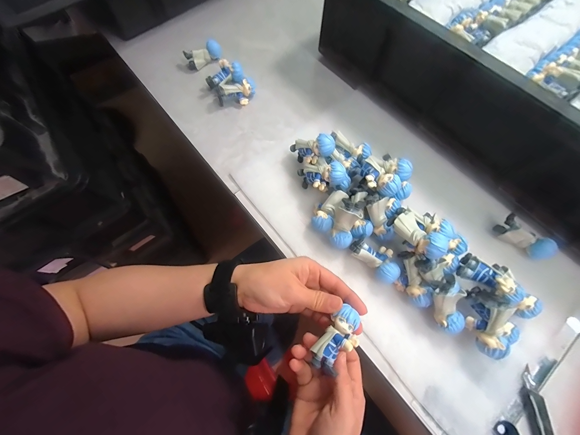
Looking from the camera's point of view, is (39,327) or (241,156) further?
(241,156)

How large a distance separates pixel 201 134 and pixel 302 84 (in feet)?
0.625

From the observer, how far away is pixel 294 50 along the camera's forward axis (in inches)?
17.74

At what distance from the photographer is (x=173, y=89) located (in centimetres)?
41.9

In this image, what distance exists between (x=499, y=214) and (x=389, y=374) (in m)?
0.249

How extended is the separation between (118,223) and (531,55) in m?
0.766

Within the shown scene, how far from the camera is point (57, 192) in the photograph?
1.315 feet

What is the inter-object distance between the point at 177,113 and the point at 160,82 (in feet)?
0.267

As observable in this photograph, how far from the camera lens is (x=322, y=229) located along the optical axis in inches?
11.90

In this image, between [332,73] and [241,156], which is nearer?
[241,156]

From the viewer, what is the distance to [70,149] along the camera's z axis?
22.53 inches

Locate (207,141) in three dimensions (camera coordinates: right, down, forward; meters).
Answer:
(-0.126, -0.117, 0.376)

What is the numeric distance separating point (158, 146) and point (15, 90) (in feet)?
2.985

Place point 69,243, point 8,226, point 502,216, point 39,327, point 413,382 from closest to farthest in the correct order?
point 39,327 < point 413,382 < point 502,216 < point 8,226 < point 69,243

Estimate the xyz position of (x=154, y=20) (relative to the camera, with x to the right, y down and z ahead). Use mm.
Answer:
(-246, -358, 447)

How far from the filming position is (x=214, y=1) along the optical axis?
19.23 inches

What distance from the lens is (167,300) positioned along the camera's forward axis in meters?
0.254

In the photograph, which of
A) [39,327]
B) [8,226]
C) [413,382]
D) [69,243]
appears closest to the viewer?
[39,327]

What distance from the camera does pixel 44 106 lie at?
1.736ft

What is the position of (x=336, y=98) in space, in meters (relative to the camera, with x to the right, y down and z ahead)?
(0.078, -0.198, 0.409)

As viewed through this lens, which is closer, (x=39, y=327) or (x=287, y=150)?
(x=39, y=327)

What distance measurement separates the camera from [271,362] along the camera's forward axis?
628mm

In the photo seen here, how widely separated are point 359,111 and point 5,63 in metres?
0.645
